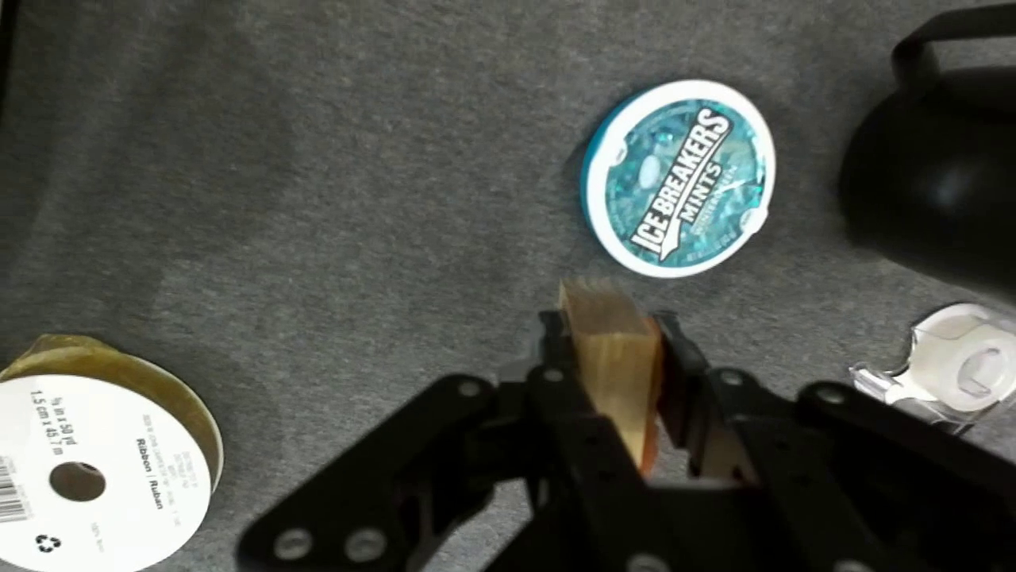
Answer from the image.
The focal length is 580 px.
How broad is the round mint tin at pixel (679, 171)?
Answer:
3.1 inches
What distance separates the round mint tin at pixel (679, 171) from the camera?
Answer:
8.9 inches
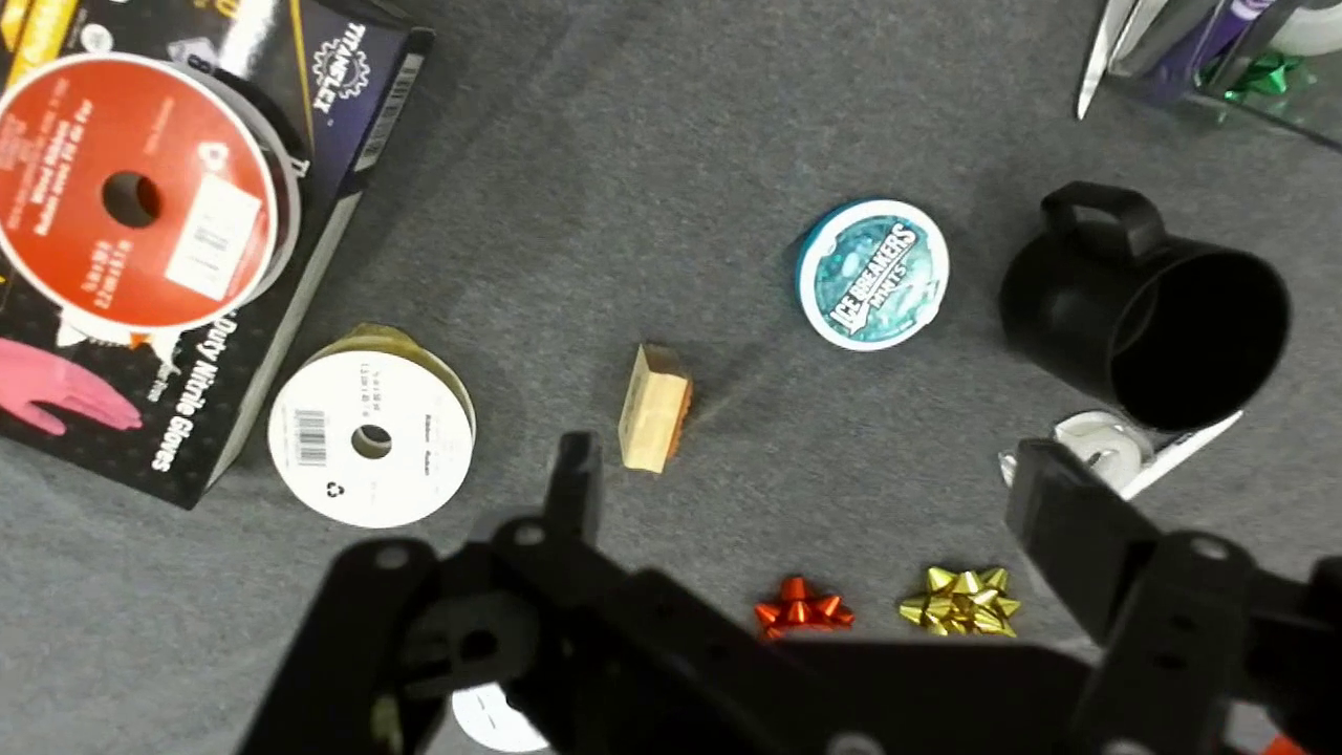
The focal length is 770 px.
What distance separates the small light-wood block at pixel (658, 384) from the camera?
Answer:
14.4 inches
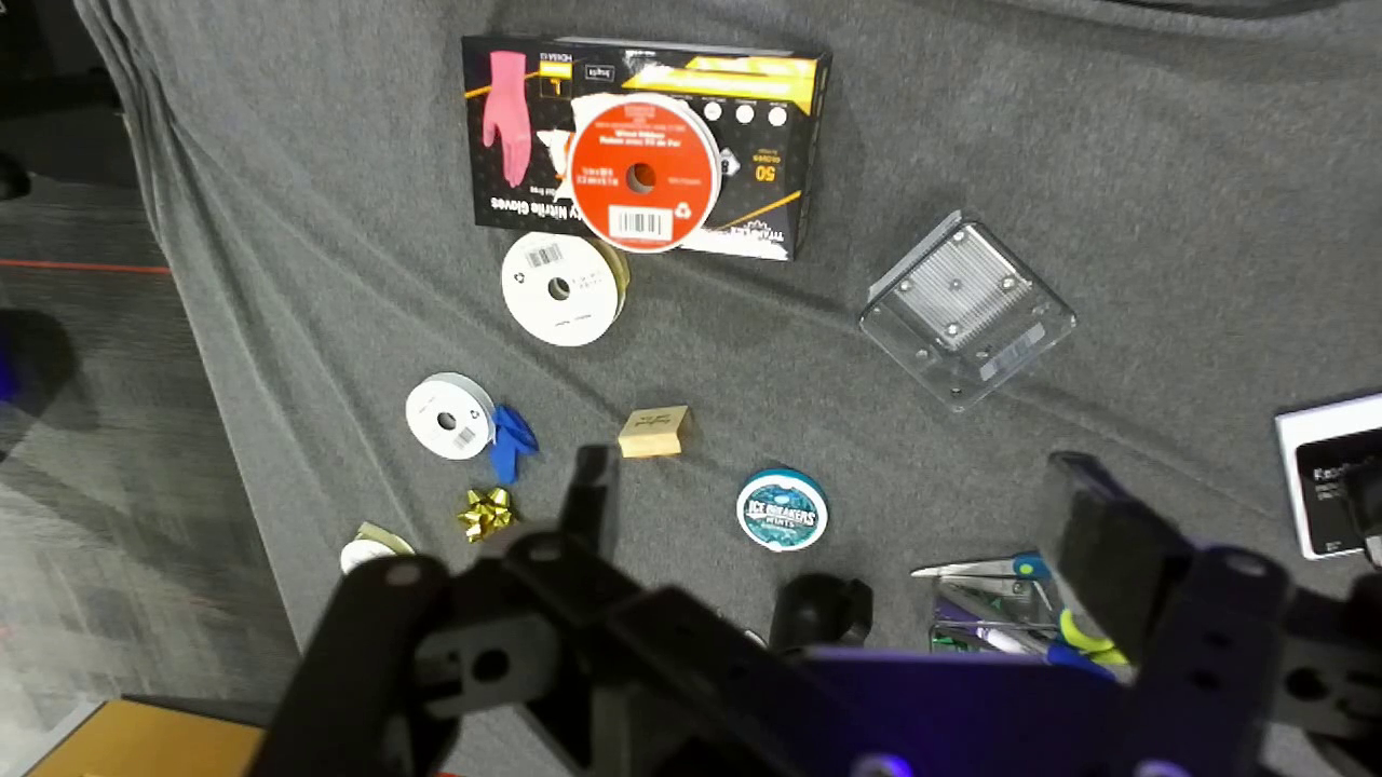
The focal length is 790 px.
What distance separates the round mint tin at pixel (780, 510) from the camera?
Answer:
27.2 inches
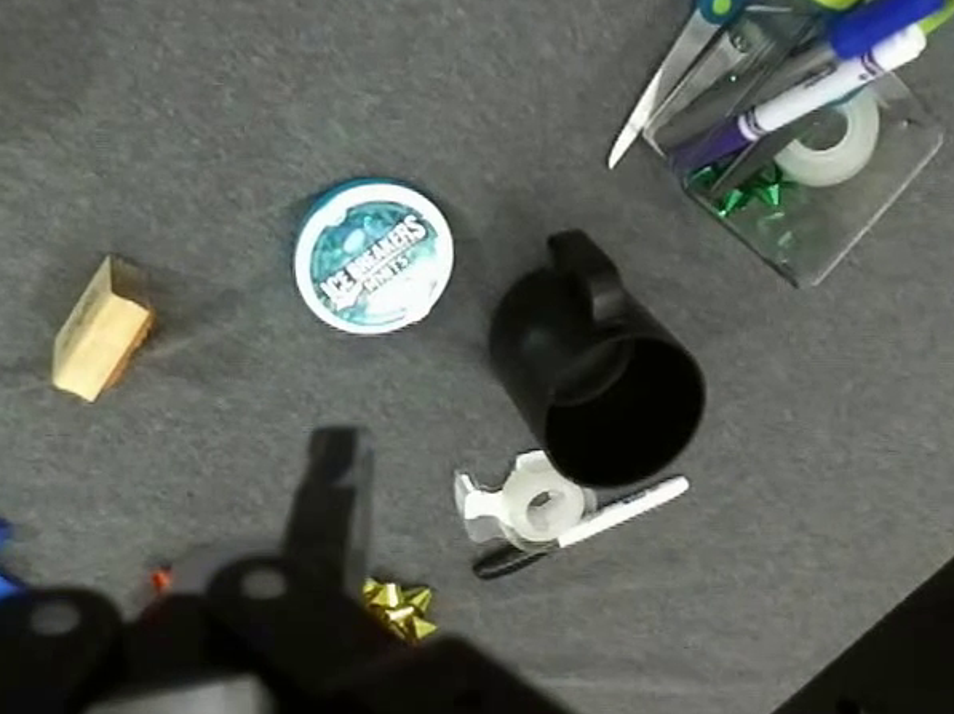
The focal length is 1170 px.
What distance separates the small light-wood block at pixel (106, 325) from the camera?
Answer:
20.2 inches
